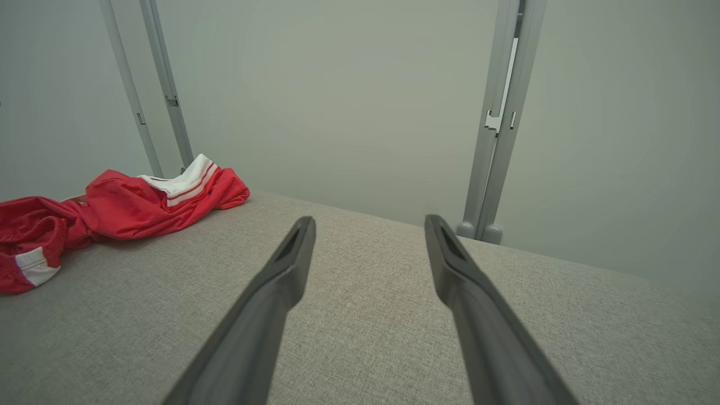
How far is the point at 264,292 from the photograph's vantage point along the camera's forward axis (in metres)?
0.07

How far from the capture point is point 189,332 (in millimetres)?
226

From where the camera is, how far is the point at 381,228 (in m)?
0.38

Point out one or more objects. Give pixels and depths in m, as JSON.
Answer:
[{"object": "garment", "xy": [107, 208], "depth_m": 0.332}]

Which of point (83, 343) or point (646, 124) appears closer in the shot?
point (83, 343)

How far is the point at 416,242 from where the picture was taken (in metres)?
0.35

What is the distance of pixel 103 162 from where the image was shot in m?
0.69

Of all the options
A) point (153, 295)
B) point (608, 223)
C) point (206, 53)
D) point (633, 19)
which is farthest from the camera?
point (206, 53)

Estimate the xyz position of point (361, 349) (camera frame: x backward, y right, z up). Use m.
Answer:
(-0.210, 0.001, -0.113)

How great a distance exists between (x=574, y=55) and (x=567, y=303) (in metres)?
0.42

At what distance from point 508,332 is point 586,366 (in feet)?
0.70

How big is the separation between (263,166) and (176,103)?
348 mm

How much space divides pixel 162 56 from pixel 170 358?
0.90m

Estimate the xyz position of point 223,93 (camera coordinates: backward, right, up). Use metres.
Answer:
(-0.756, -0.376, 0.297)

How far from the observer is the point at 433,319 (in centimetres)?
23.6

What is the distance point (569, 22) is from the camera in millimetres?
431

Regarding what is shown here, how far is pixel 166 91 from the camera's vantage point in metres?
0.82

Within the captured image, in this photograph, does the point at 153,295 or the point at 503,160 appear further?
the point at 503,160
